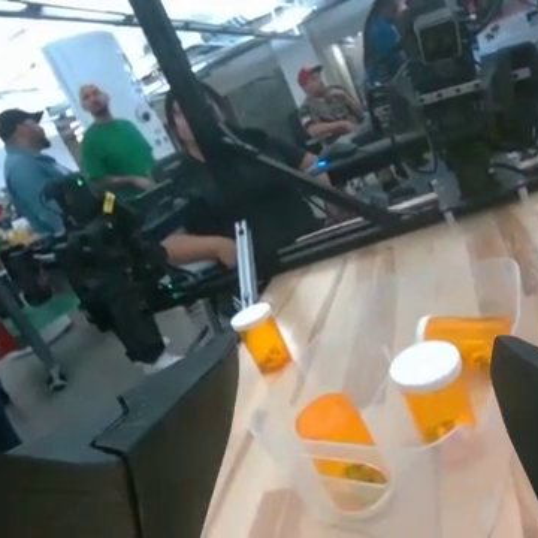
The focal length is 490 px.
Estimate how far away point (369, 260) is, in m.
0.714
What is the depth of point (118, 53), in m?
3.630
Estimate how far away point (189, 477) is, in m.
0.078
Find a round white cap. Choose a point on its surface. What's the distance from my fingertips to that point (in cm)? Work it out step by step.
Where the fingertips would meet: pixel (368, 356), depth ≈ 10.9 cm
Round white cap: pixel (253, 314), depth ≈ 51.4 cm
Ahead = object depth - fingertip depth = 51.4 - 10.9 = 40.5 cm
Right of the fingertips ≈ -8.3 cm
Down from the fingertips ≈ 2.4 cm
Total distance = sqrt(ahead^2 + right^2 + down^2) = sqrt(40.5^2 + (-8.3)^2 + 2.4^2) = 41.4 cm
